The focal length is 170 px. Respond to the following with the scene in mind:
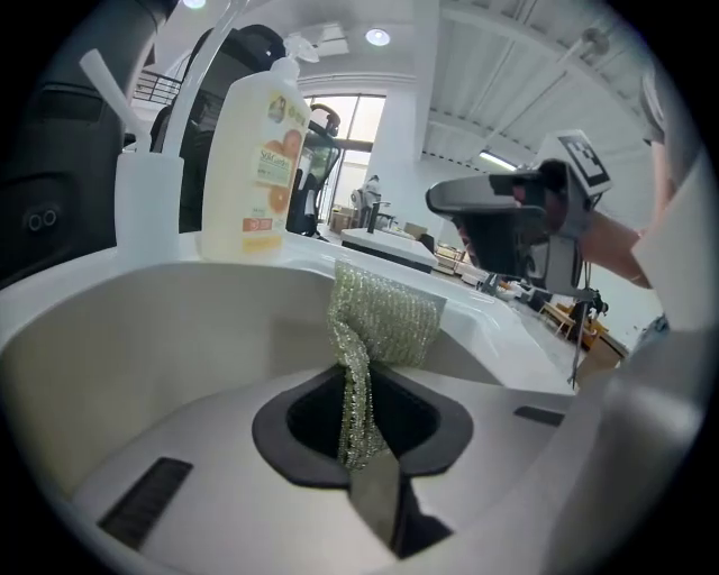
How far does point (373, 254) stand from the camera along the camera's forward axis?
64.2 cm

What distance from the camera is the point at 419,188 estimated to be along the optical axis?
374.2 cm

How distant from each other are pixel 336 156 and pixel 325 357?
1.278m

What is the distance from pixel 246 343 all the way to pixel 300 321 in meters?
0.048

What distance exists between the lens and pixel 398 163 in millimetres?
3664

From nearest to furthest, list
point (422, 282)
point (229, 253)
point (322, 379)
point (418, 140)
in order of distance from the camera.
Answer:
point (322, 379) < point (229, 253) < point (422, 282) < point (418, 140)

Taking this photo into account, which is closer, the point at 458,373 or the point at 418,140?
the point at 458,373

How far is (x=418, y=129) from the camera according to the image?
238.3 cm

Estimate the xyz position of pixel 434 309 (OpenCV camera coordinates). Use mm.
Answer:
(53, 19, 109)

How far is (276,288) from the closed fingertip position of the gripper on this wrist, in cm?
8.9

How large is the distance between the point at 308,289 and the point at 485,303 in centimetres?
27.1

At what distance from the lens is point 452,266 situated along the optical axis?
382.0 centimetres

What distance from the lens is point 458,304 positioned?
0.228 metres

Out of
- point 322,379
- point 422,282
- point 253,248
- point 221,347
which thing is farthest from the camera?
point 422,282

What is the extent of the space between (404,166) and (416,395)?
4.770 metres

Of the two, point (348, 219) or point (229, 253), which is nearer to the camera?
point (229, 253)

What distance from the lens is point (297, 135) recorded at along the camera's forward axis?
161mm

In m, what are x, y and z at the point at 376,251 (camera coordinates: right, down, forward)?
(0.078, -0.117, 0.634)

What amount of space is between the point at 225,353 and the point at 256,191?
156mm

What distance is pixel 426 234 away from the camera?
3805 millimetres

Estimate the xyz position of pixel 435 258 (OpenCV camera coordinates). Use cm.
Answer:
(30.9, -9.0, 62.6)

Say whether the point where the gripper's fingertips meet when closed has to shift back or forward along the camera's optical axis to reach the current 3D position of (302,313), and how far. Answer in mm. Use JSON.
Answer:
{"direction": "forward", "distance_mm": 27}

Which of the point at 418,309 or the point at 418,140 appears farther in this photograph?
the point at 418,140

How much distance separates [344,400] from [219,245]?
180mm

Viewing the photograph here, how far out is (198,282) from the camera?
9.7 centimetres

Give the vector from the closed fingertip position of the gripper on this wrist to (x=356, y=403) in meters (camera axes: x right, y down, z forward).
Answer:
(-0.008, 0.021, -0.020)

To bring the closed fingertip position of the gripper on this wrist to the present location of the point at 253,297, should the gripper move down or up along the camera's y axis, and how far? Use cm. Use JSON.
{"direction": "up", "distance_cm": 4.1}
